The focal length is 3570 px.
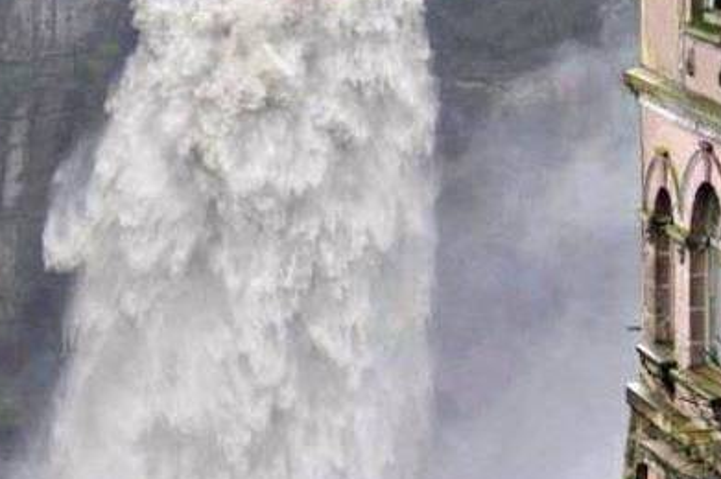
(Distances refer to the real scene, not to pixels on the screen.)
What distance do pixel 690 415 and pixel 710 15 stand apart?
4.94 meters

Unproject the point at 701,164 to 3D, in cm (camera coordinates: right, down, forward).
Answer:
(411, -90, 4318)

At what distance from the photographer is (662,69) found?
45.1 meters

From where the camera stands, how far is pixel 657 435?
45600 mm

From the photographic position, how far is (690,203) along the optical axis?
43.7m

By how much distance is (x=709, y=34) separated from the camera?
4291cm

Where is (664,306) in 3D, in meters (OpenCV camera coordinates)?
(3.87, 0.86, 45.53)

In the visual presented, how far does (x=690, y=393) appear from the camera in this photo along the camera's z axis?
44061 mm

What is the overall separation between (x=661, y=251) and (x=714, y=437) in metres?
3.51

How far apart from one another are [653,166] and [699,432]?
392 cm

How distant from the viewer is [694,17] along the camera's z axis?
43.7 m

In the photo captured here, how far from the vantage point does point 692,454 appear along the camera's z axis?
43976 mm

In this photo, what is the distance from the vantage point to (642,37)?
46.5 m

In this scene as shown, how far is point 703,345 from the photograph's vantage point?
146 feet

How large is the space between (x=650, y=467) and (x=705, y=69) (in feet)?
19.0

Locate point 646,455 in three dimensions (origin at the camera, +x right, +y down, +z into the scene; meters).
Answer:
(3.69, 2.79, 46.09)
